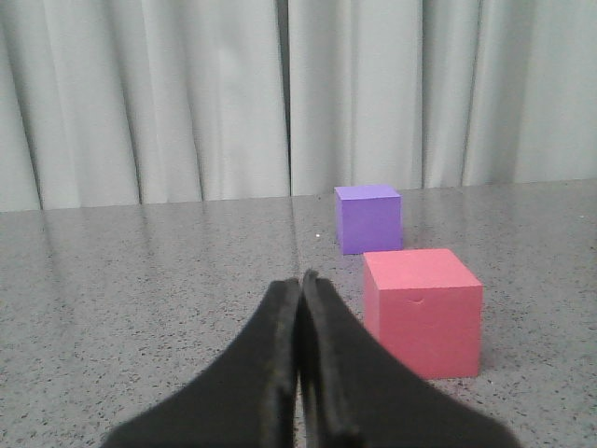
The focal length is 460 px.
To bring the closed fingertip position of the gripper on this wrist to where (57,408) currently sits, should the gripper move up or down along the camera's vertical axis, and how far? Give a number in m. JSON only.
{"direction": "down", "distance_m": 0.086}

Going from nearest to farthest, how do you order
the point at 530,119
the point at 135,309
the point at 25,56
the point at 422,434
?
1. the point at 422,434
2. the point at 135,309
3. the point at 25,56
4. the point at 530,119

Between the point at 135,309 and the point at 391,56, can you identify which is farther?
the point at 391,56

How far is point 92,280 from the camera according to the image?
45.0 centimetres

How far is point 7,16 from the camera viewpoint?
65.8 cm

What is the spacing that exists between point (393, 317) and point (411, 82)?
1.627ft

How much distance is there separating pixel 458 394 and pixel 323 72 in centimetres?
53.1

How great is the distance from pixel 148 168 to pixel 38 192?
17.6cm

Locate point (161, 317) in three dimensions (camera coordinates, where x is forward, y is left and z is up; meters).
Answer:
(0.370, 0.110, -0.090)

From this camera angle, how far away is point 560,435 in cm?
23.3

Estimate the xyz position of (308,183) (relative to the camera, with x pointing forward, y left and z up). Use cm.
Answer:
(72.2, -1.4, 3.4)

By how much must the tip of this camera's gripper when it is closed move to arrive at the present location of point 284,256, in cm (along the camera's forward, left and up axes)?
(36.6, 1.5, -2.1)

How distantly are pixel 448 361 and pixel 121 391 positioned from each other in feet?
0.653

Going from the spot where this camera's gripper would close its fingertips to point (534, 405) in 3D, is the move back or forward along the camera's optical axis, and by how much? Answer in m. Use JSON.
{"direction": "forward", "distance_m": 0.138}

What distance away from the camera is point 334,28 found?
68.6 centimetres

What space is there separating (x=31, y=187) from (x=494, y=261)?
0.657m

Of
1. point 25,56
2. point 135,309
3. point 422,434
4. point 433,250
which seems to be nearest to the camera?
point 422,434

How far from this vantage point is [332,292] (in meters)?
0.103

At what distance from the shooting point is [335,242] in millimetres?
513

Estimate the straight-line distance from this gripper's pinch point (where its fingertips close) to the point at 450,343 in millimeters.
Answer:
188

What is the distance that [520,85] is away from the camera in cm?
71.6

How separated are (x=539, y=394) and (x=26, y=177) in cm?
71.7

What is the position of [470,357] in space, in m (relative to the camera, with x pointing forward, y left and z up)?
(0.276, -0.102, -0.091)

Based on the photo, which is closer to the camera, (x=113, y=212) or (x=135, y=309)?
(x=135, y=309)

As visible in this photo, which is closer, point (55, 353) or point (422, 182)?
point (55, 353)

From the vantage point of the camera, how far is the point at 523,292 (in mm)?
383

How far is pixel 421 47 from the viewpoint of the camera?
673 millimetres
